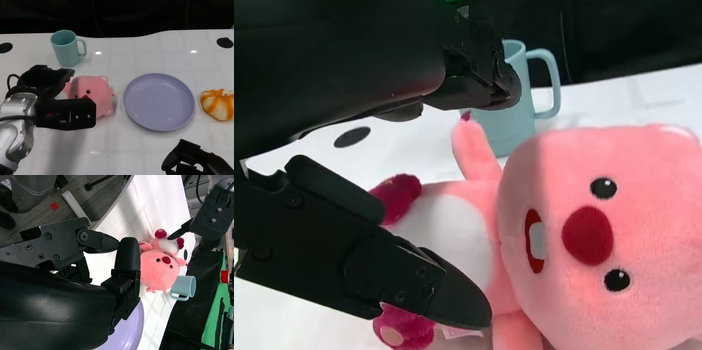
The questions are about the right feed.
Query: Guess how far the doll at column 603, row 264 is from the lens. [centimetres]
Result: Roughly 15.1 cm from the viewpoint.
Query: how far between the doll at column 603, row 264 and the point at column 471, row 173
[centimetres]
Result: approx 9.3 cm
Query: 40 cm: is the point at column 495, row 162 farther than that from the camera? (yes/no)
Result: no
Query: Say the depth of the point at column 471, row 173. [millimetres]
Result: Depth: 217 mm.
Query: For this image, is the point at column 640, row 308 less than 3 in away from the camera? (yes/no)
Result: no
